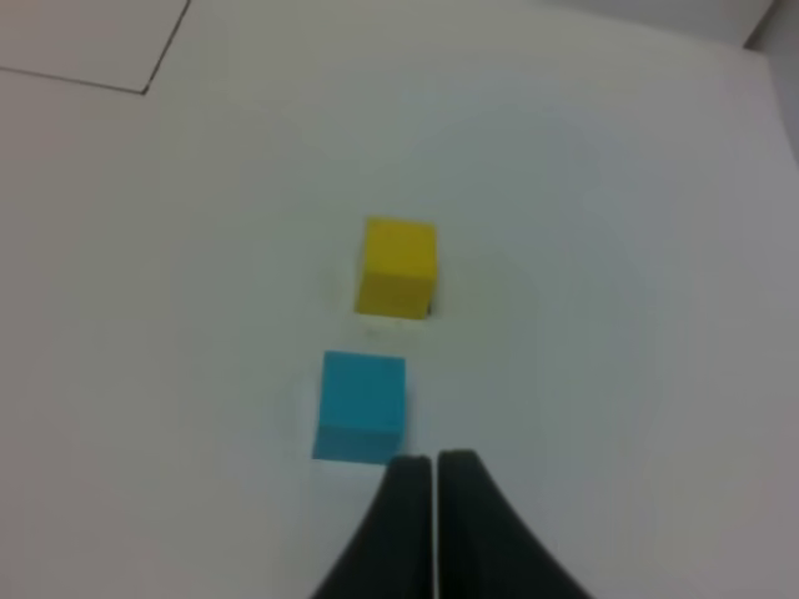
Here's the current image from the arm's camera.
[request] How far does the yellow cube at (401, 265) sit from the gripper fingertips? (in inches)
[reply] 11.5
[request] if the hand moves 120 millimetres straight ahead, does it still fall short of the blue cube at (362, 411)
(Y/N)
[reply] Y
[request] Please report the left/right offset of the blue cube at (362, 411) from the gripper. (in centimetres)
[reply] 1.5 to the left
